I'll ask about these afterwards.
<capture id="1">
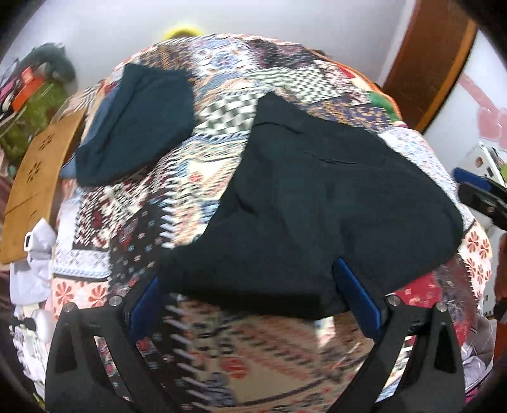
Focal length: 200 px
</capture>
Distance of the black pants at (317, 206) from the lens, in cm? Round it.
roughly 12 centimetres
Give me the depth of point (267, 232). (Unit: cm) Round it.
roughly 11 centimetres
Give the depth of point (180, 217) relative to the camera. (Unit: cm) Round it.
roughly 15 centimetres
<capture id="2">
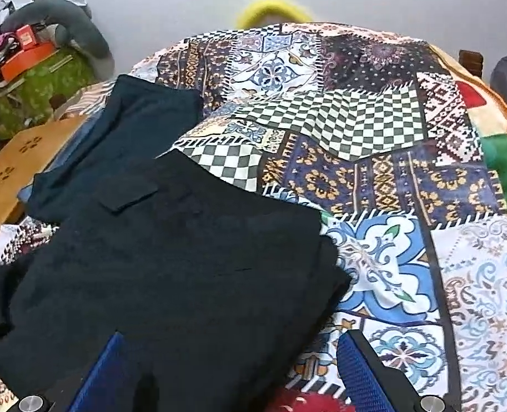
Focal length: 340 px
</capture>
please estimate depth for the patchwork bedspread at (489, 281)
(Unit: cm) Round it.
roughly 22 centimetres
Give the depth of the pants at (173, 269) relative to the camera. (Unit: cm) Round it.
roughly 21 centimetres
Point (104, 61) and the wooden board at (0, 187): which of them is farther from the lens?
point (104, 61)
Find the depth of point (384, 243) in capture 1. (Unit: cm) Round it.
roughly 11 centimetres
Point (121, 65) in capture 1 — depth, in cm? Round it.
roughly 42 centimetres
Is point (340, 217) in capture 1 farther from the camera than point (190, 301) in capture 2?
no
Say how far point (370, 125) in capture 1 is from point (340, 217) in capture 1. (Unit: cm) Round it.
roughly 35 centimetres
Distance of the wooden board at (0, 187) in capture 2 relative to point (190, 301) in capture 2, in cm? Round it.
roughly 76 centimetres
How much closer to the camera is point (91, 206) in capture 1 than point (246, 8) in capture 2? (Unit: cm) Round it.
114 centimetres
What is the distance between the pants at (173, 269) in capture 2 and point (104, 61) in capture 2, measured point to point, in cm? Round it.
roughly 182 centimetres
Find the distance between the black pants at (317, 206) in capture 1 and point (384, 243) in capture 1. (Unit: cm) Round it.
roughly 5 centimetres
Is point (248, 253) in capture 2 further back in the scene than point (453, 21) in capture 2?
no
